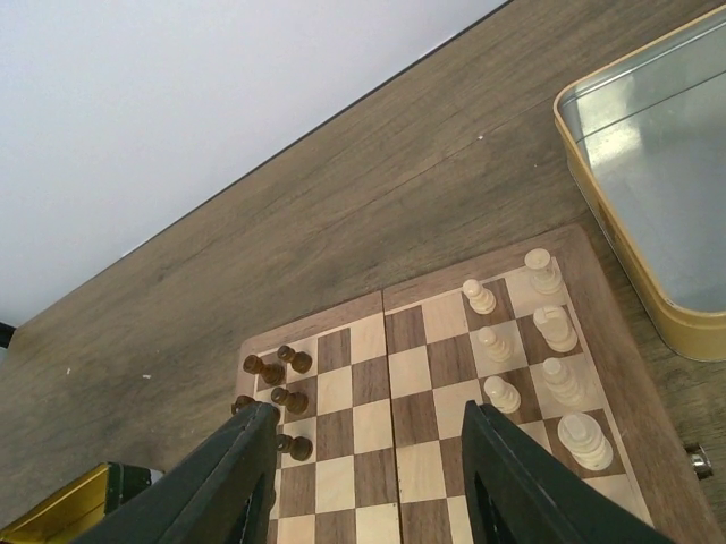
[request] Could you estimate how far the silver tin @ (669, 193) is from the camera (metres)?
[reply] 0.282 metres
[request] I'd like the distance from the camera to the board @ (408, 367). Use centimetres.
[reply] 29.1 centimetres
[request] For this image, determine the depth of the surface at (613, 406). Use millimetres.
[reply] 220 millimetres
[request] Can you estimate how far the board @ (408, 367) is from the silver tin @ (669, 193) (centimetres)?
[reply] 20.3 centimetres
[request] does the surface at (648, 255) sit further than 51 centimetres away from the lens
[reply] No
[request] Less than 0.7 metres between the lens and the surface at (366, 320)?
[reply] Yes
